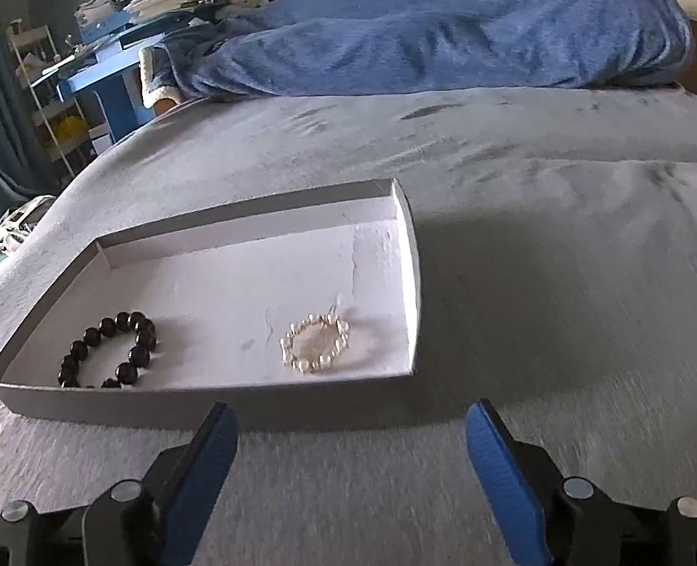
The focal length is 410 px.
Am I right that the shallow grey tray at (219, 303) is closer to the camera than the blue blanket at (440, 30), or not? Return a boolean. true
Am I right that the surface at (271, 328) is closer to the camera than the surface at (388, 11), or not? Return a boolean. true
Am I right that the surface at (32, 73) is closer to the camera than the surface at (450, 506), or not? Return a boolean. false
Am I right that the surface at (95, 151) is closer to the camera than the surface at (254, 440), or not? Return a boolean. false
